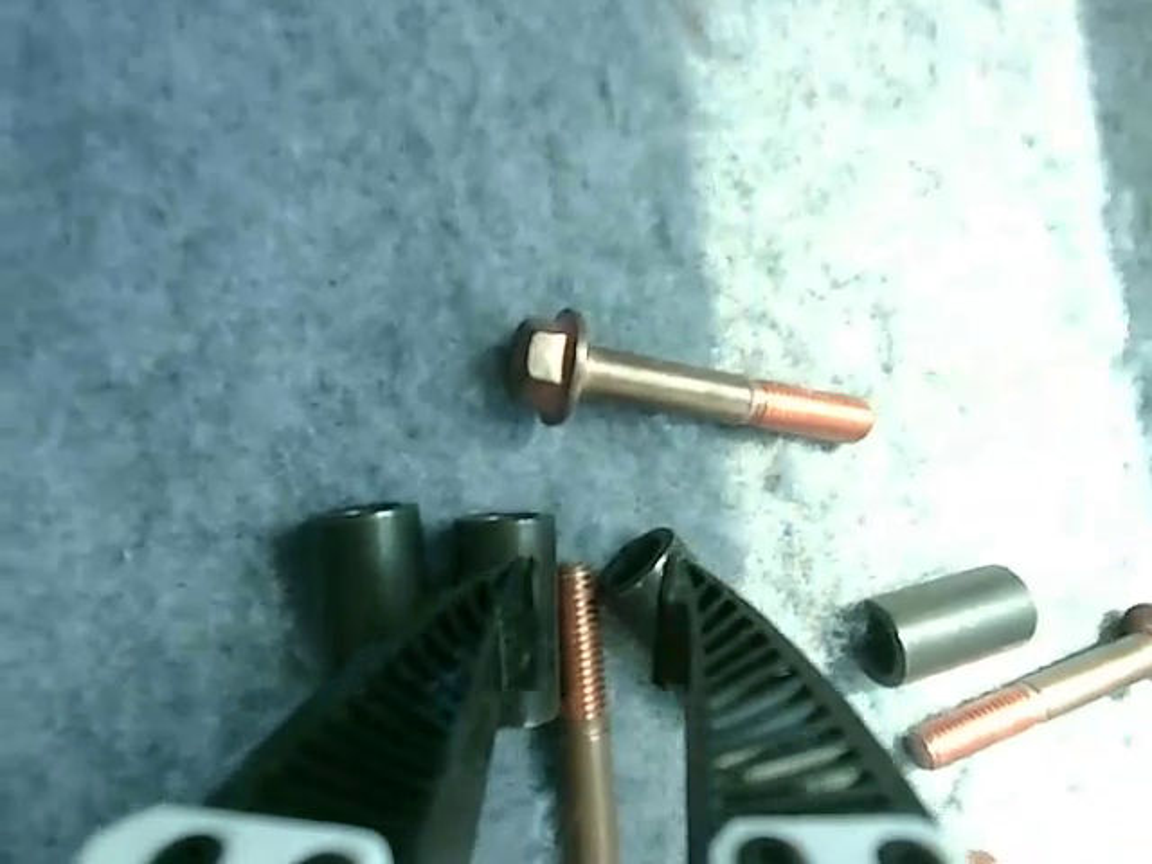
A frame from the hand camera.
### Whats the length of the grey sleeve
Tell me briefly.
Roughly 36 mm at its longest.

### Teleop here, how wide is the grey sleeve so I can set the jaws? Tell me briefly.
I'd put it at 17 mm.

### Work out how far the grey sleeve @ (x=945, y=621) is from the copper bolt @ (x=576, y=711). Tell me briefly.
The distance is about 74 mm.

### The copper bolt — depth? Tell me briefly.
Roughly 142 mm.

